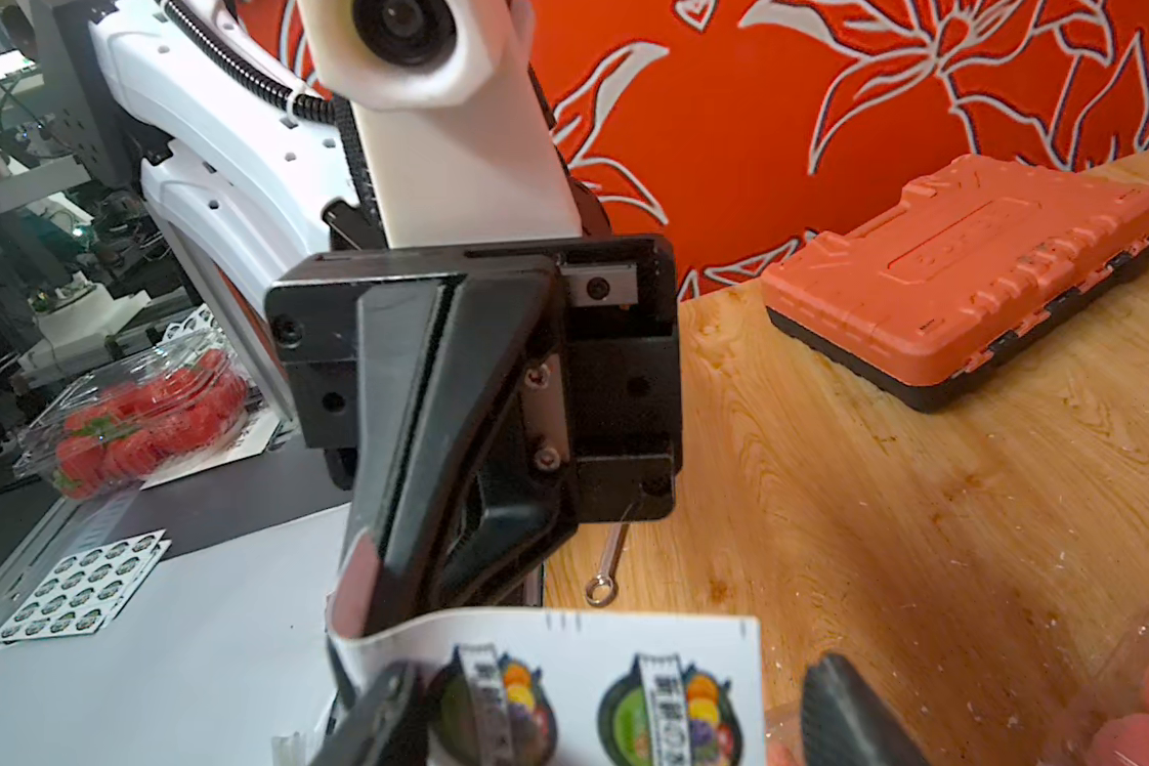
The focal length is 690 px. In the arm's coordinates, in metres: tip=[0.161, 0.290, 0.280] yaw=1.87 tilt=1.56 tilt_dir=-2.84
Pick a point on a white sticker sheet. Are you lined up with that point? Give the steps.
White sticker sheet: at (615, 757)
Going straight down, the gripper lands at: (622, 696)
Error right in the picture ≈ -0.001 m
Error up in the picture ≈ -0.009 m
Picture right, in the arm's axes = (cos(yaw), sin(yaw)) = (cos(1.87), sin(1.87)) = (-0.295, 0.956)
Picture up, in the arm's axes = (-sin(yaw), cos(yaw)) = (-0.956, -0.295)
Move = error right · picture right + error up · picture up = -0.001 · (-0.295, 0.956) + (-0.009) · (-0.956, -0.295) = (0.009, 0.002) m
Goal = tip + move = (0.161, 0.290) + (0.009, 0.002) = (0.170, 0.292) m
Length of the move = √(0.009² + 0.002²) = 0.009 m
Lined up (within 0.02 m)? 0.009 < 0.02, so yes
